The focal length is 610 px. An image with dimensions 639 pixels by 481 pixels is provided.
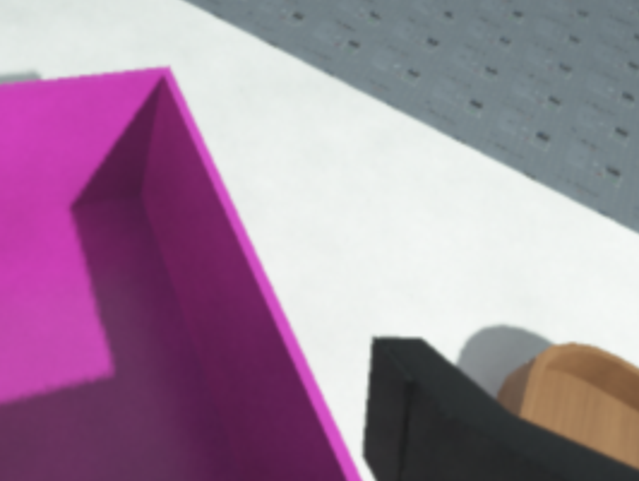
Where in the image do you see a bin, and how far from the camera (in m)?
(92, 366), 0.251 m

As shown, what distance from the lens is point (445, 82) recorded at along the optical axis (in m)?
1.97

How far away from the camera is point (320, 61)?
184.5 cm

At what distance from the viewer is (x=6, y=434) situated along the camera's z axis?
0.738 feet

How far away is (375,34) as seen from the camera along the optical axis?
6.583 ft

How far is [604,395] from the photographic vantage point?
0.34 metres

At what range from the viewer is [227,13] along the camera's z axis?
6.042 ft

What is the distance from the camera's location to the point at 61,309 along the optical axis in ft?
0.85
